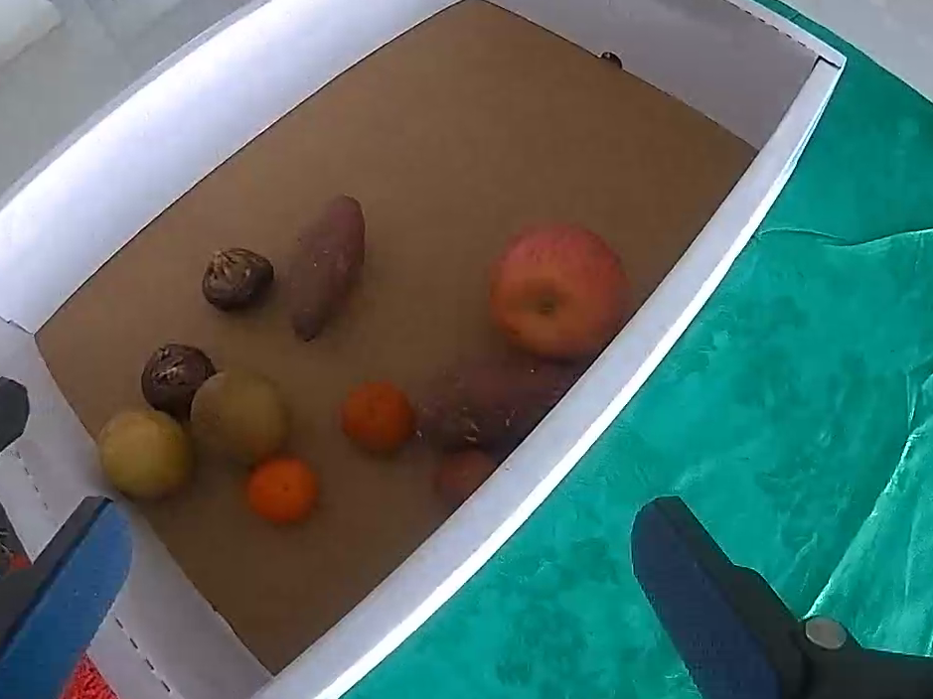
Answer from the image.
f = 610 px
**Question:** If x runs from the photo's left edge rightward, is the brown fruit near x=238, y=275's x minus the red apple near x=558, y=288's x positive?
**Answer:** no

**Question:** Of the brown fruit near x=238, y=275 or the red apple, which one would someone be wrong to call the one on the right in this photo?
**Answer:** the brown fruit

**Question:** If this photo were flipped vertically, which side would the green cloth near x=901, y=418 be on, left or right?
**Answer:** right

**Question:** If only the left half of the picture were blacked out, would the white-walled box near x=692, y=37 be mostly blacked out too?
**Answer:** no

**Question:** If you read the photo like a line of Hebrew text, does the white-walled box near x=692, y=37 come before or after the middle?
**Answer:** before

